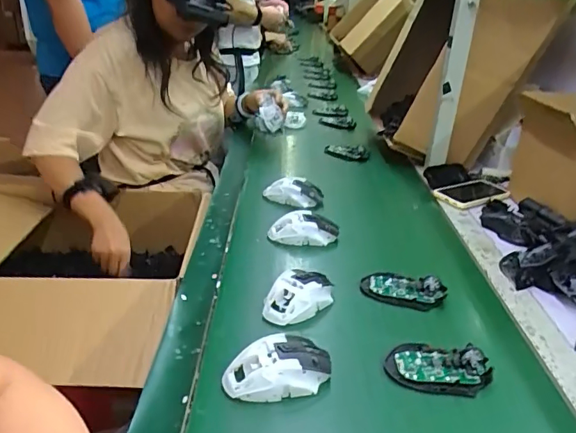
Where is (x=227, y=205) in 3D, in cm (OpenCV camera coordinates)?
(-11.5, -2.1, 93.6)

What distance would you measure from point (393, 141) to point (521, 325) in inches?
24.77

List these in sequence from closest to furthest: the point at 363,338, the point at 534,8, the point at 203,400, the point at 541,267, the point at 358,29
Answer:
the point at 203,400, the point at 363,338, the point at 541,267, the point at 534,8, the point at 358,29

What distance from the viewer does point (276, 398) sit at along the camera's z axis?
1.666ft

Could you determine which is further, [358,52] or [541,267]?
[358,52]

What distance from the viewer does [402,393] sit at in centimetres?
53.2

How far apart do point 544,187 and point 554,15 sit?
39.0 cm

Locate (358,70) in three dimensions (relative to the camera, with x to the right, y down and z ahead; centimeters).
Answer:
(35.3, -72.9, 244.8)

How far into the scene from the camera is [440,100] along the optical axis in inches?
42.37

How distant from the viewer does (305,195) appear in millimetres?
939

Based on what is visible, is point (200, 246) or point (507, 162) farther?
point (507, 162)

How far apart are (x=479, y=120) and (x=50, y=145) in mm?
958

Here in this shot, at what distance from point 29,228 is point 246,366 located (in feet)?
2.797

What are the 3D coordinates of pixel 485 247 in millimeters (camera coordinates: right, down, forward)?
(345, 54, 859)

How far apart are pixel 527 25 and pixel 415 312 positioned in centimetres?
71.5

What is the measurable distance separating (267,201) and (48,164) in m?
0.478

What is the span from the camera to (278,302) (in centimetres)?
64.0

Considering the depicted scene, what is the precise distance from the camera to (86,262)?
3.566ft

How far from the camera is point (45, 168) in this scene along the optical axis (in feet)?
3.417

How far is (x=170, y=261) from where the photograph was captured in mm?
1165

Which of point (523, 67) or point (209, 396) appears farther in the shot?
point (523, 67)

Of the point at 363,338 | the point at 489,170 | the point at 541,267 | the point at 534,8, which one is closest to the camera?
the point at 363,338

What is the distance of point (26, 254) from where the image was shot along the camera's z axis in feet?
3.818
